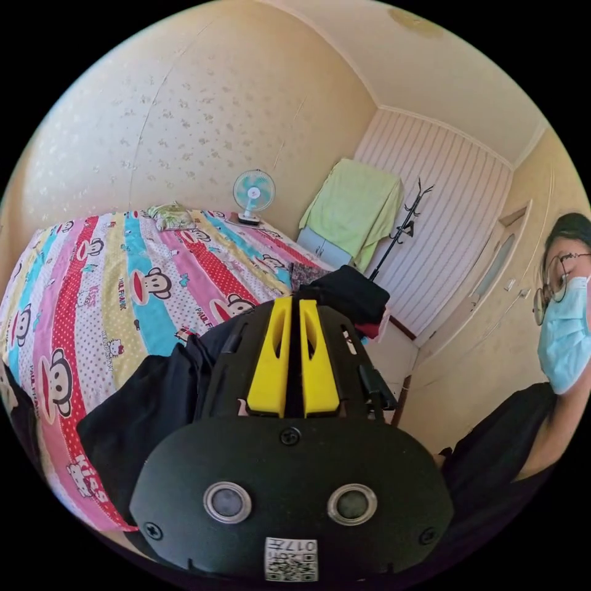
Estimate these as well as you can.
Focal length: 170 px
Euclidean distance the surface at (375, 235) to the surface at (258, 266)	1.55 metres
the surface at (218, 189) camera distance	1.20 metres
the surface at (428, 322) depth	1.92 metres
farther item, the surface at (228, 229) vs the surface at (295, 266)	the surface at (228, 229)
